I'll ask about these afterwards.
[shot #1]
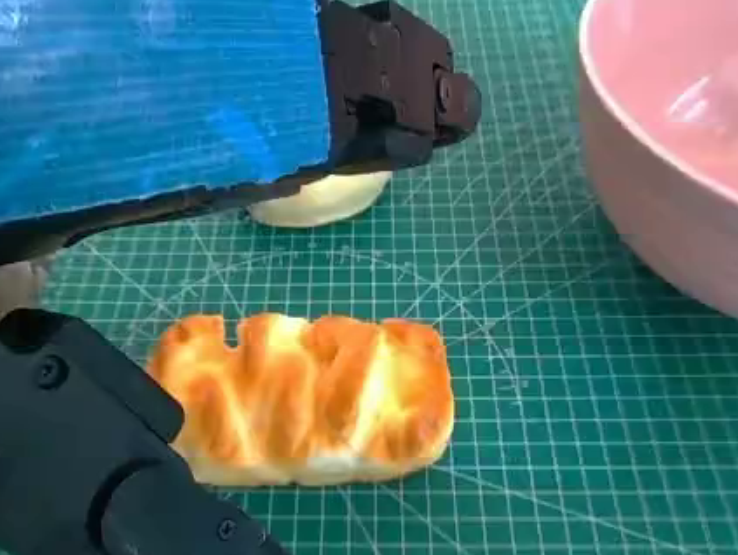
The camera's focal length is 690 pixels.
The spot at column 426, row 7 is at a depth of 0.45 meters.
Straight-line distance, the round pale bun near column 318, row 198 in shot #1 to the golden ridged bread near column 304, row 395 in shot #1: 0.11 meters.
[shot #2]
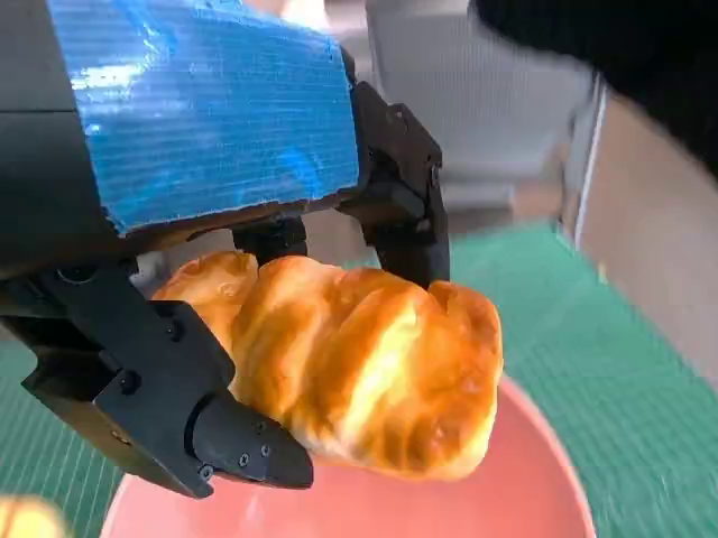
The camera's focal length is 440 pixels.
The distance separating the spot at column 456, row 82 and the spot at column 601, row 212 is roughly 0.93 meters.
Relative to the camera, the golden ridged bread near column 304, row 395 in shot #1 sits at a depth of 0.23 meters.
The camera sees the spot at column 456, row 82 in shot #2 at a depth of 0.86 meters.
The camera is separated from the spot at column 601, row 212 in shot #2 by 1.51 meters.
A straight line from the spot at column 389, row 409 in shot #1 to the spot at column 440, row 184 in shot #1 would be 0.15 meters long.
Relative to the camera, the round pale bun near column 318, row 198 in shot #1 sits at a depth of 0.31 meters.
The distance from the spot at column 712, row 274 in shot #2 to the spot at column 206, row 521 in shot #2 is 1.52 meters.
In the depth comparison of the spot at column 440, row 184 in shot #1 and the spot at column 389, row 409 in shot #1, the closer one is the spot at column 389, row 409 in shot #1.
